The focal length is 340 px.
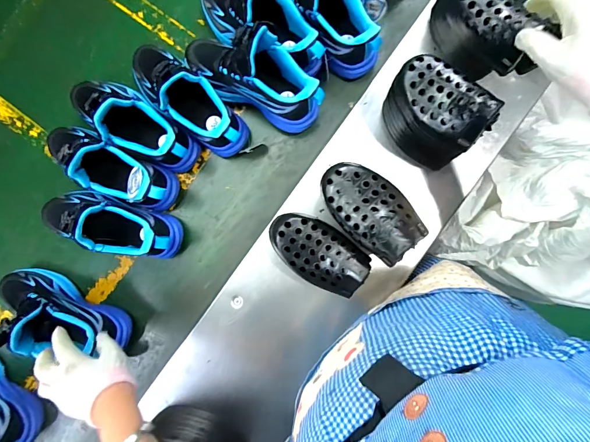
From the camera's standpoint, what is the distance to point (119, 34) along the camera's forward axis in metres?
0.609

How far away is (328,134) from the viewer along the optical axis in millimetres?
591

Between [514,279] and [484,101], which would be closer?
[484,101]

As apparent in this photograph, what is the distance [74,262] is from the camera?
24.17 inches

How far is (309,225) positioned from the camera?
468 mm

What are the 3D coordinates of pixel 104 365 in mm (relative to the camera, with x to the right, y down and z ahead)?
(-234, 178, 411)

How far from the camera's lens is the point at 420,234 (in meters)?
0.426

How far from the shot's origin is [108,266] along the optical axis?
0.614 metres

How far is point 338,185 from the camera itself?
0.433 meters

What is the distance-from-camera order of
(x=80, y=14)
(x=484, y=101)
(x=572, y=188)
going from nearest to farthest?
1. (x=484, y=101)
2. (x=80, y=14)
3. (x=572, y=188)

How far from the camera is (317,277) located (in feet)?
1.576

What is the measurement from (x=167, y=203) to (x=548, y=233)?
2.874ft

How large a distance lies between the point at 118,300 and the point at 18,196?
27.2 centimetres

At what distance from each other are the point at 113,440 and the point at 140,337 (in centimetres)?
23.5

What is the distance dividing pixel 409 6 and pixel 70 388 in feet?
2.565

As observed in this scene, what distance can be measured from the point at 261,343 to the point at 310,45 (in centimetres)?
48.7

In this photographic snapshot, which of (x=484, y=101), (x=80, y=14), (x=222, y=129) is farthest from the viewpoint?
(x=80, y=14)

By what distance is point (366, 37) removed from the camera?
0.494m

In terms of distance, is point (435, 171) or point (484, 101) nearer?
point (484, 101)

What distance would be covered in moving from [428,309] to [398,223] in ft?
0.341

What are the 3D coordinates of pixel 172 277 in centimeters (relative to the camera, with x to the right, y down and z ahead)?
(-22.2, 10.2, 60.6)

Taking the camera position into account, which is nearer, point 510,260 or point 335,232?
point 335,232

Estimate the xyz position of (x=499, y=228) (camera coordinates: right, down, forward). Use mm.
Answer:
(488, 19, 809)
